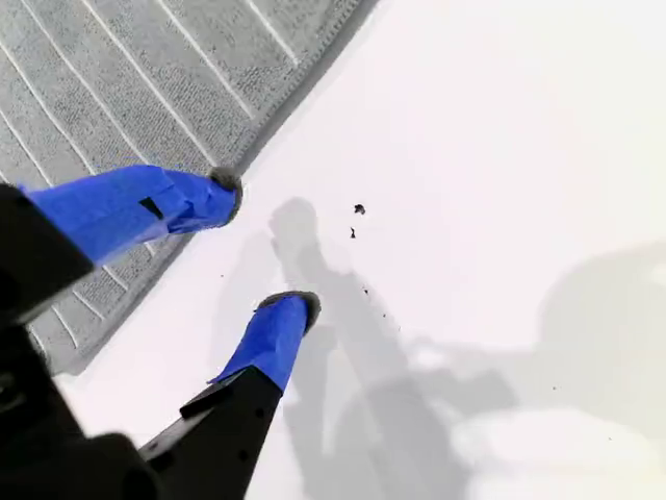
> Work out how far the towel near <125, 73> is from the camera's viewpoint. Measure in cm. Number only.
20
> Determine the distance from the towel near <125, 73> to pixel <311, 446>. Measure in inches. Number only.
7
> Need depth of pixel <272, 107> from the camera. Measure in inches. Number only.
7
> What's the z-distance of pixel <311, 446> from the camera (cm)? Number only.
17
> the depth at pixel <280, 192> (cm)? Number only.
17
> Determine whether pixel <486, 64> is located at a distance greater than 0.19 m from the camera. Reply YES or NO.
NO
